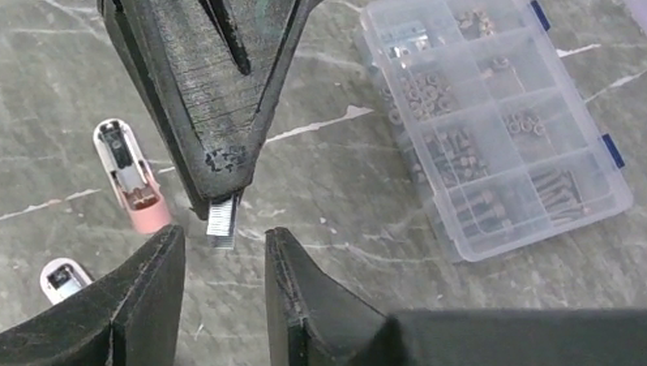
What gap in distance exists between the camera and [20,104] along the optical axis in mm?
381

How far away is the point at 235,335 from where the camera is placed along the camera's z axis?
37.3 cm

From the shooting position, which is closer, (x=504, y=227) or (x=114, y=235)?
(x=114, y=235)

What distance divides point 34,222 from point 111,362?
13.11 inches

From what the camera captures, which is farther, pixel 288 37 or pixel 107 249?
pixel 107 249

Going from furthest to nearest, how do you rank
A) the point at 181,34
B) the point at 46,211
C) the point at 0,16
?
1. the point at 0,16
2. the point at 46,211
3. the point at 181,34

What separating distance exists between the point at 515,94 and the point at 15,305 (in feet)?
1.24

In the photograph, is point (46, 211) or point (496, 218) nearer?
point (46, 211)

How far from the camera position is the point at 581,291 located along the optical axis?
445mm

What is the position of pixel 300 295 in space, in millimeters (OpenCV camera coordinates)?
(-4, 19, 96)

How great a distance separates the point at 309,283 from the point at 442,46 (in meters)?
0.37

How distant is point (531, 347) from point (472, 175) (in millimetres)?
385

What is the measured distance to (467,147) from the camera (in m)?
0.41

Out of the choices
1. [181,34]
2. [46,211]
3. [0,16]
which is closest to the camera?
[181,34]

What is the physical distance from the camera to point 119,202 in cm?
37.8

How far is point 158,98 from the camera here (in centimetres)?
15.7

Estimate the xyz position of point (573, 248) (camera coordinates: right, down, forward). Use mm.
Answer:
(185, 49, 454)

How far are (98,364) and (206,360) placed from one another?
1.028ft

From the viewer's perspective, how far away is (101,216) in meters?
0.37

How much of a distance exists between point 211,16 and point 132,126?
265 mm

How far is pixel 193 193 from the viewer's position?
0.15 metres

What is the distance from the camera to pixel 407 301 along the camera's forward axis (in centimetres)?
40.9

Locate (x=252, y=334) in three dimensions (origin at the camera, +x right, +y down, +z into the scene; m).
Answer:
(-0.048, 0.100, 0.376)
